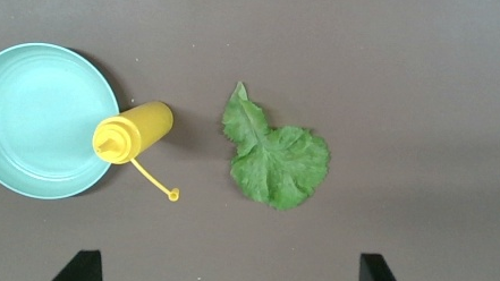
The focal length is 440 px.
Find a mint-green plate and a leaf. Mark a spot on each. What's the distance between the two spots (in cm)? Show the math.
Mint-green plate: pixel (37, 101), depth ~ 56.1 cm
Leaf: pixel (279, 164), depth ~ 55.7 cm
Difference in the image plane ~ 32.0 cm
Depth difference = 56.1 - 55.7 = 0.4 cm
Straight-line distance = sqrt(difference in the image plane**2 + depth difference**2) = sqrt(32.0**2 + 0.4**2) = 32.0 cm
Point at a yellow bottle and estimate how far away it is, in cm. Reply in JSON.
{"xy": [128, 133], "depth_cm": 41.8}
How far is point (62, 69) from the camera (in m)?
0.552
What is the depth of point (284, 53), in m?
0.547
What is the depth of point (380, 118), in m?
0.554
